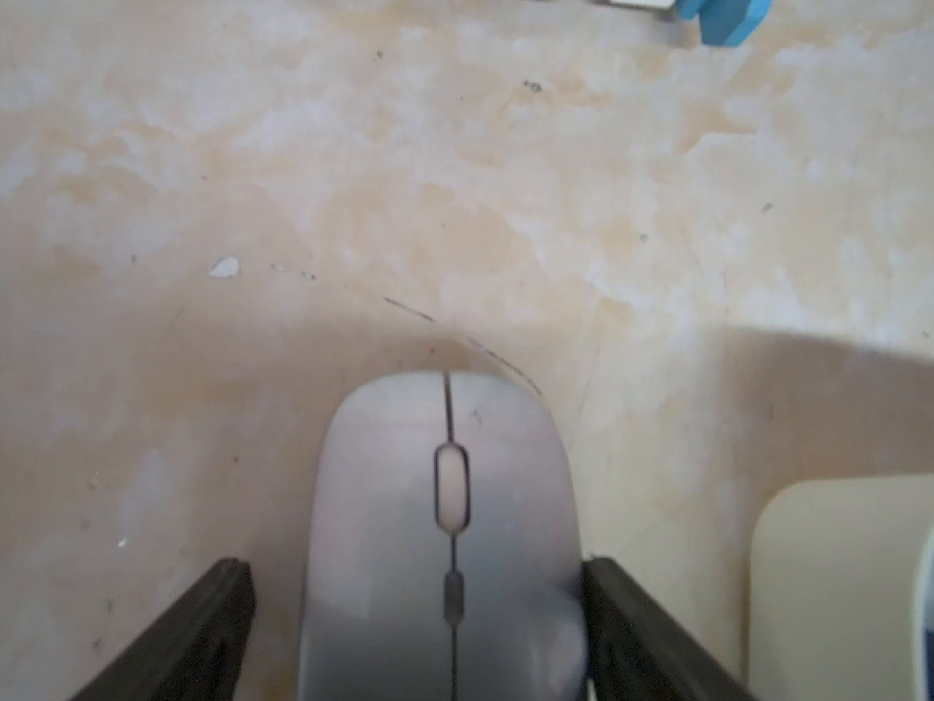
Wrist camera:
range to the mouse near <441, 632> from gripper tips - 18mm.
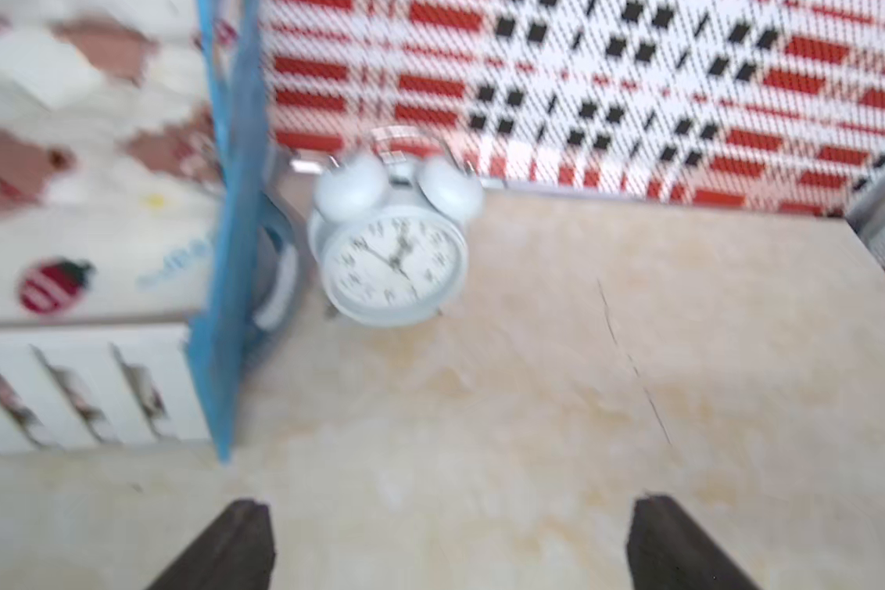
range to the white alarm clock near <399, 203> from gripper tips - 251mm.
